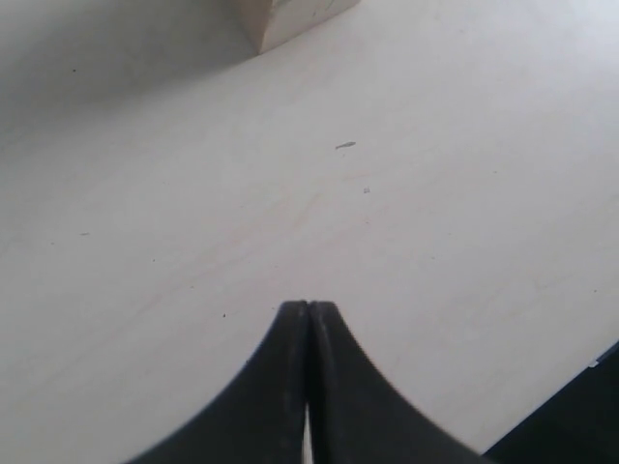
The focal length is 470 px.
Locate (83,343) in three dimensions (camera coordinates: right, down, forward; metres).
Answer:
(-0.123, 0.073, 0.264)

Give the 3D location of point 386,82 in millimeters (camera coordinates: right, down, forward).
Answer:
(52, -84, 313)

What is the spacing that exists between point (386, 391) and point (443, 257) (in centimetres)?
24.4

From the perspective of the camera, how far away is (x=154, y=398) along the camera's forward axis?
268mm

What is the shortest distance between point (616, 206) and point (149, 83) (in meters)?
0.325

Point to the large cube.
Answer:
(291, 14)

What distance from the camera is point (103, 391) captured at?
26.3 cm

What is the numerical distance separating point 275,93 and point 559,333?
245 millimetres

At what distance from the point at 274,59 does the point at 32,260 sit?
0.596ft

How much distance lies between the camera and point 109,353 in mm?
266

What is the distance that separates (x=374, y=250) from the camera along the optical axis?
0.301 m

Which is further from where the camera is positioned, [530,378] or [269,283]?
[530,378]

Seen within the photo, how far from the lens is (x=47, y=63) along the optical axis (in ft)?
0.897

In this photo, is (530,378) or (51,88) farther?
(530,378)

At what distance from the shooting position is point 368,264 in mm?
299

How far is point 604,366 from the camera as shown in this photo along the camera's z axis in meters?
0.327

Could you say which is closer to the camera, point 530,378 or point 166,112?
point 166,112

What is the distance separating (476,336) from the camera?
0.309 m
